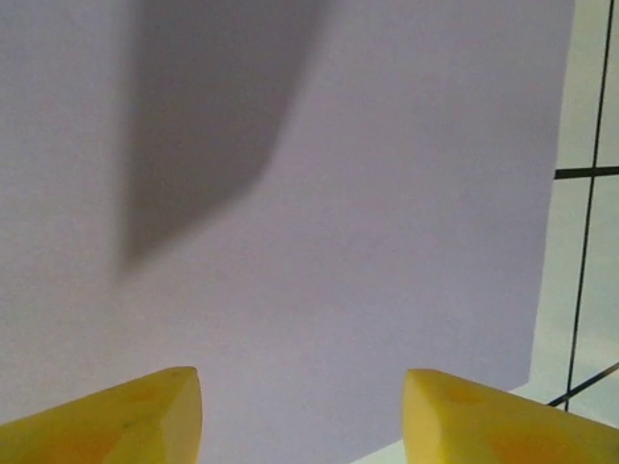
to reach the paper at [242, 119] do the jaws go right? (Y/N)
N.
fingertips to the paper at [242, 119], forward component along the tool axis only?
It's 4.0 centimeters.
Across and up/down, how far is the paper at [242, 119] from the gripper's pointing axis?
Shift 1.2 centimeters to the left and 3.8 centimeters up.
